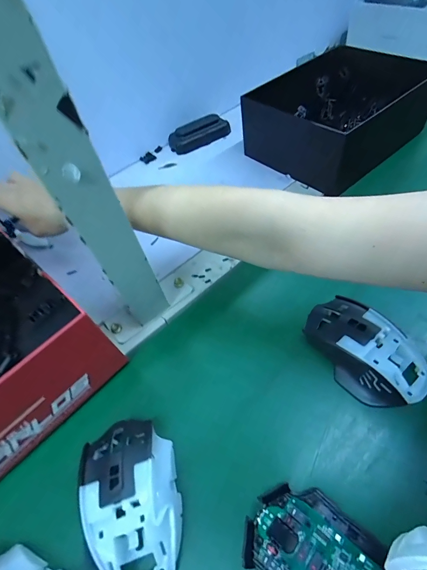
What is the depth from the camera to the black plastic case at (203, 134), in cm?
52.7
